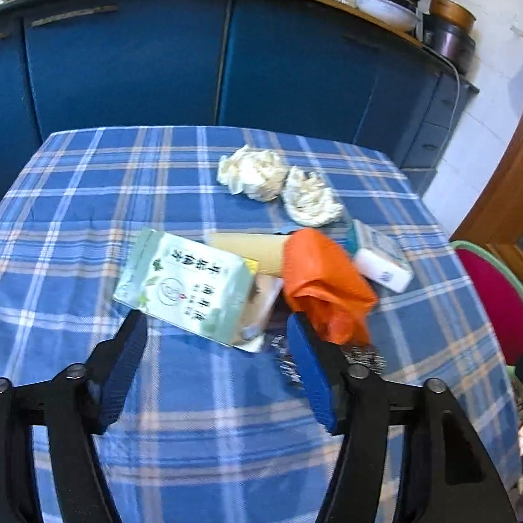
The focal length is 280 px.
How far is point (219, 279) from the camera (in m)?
0.175
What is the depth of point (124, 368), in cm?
8.3
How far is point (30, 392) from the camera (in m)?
0.064
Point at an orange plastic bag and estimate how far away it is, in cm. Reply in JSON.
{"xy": [325, 281], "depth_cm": 15.4}
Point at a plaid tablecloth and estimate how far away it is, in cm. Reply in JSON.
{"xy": [53, 249], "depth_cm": 22.5}
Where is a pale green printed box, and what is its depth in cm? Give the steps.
Pixel: (183, 284)
Edge pixels: (175, 325), (204, 244)
Size in pixels = sqrt((204 - 175)**2 + (325 - 244)**2) = 86 px
Real size ~ 5.6 cm
Distance = focal length * real size / size in pixels = 280 * 5.6 / 86 = 18.2 cm
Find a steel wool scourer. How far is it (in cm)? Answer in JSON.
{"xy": [283, 363], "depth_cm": 16.7}
